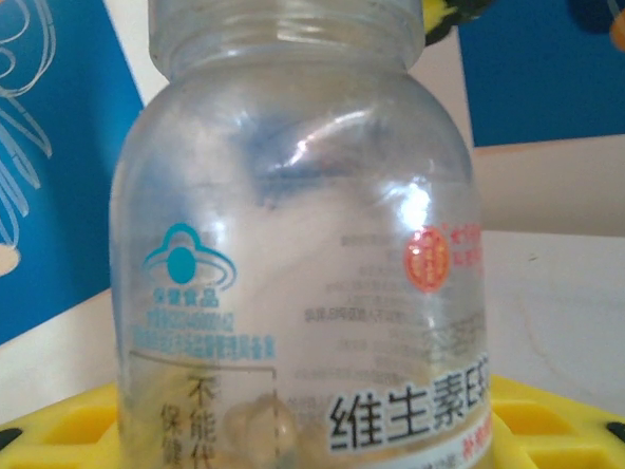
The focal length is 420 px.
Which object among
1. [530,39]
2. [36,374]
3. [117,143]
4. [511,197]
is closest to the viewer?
[36,374]

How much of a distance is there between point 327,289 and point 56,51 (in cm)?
57.5

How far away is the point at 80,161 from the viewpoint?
19.91 inches

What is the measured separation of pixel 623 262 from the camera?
1.665 ft

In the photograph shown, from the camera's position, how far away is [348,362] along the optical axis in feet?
0.162

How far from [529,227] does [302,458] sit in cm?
74.2

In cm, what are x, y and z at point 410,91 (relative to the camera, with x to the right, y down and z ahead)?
(1.4, -2.1, 6.0)

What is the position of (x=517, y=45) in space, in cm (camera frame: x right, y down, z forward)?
(30.2, -27.7, 60.5)

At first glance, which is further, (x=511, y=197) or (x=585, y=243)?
(x=511, y=197)

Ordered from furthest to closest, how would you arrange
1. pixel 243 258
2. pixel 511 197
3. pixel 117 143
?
pixel 511 197
pixel 117 143
pixel 243 258

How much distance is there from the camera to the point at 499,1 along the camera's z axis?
60.0 centimetres

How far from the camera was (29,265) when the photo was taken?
47.1cm

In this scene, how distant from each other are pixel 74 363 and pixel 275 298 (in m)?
0.563

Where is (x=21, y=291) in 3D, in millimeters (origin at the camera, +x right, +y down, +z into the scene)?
(-333, 65, 466)

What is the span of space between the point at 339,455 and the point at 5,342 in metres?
0.546

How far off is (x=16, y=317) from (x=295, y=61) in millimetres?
540

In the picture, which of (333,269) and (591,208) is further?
(591,208)

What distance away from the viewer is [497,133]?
2.202 ft

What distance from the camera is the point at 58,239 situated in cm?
49.1

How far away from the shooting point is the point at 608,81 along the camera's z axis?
550mm

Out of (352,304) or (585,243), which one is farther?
(585,243)

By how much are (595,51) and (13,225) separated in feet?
2.476

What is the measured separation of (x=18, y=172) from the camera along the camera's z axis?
0.460 meters
